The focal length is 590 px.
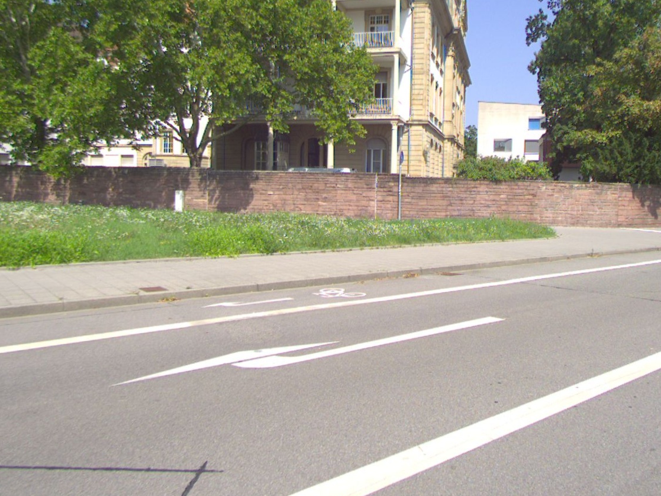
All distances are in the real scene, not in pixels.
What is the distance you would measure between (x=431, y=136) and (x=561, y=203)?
14.9 metres

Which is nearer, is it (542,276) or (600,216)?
(542,276)

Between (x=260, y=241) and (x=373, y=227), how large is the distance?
17.8 ft

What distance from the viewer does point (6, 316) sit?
743cm

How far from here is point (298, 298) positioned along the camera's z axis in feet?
29.3

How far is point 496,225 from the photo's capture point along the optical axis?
64.0 ft

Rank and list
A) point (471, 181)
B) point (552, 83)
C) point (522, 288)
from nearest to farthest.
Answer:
point (522, 288), point (471, 181), point (552, 83)

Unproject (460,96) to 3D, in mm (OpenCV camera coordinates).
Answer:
(13695, -15288, 60198)

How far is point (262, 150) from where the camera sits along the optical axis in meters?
41.7

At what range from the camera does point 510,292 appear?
9.74 meters

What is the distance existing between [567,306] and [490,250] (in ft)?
23.6

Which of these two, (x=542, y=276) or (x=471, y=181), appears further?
(x=471, y=181)

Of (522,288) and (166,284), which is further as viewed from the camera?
(522,288)

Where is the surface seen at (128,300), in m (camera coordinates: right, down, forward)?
(-2.86, 0.71, 8.52)

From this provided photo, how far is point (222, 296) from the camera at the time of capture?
357 inches

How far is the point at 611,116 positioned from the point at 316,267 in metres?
31.4

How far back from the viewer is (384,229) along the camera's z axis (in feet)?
58.4

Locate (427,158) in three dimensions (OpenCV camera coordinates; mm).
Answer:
(6898, -6102, 41149)

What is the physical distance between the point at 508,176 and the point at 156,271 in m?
22.3

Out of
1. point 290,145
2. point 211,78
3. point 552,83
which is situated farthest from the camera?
point 290,145

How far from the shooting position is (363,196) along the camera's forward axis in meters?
29.3

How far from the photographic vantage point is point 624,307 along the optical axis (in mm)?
8352

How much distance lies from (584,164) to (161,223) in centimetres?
4534
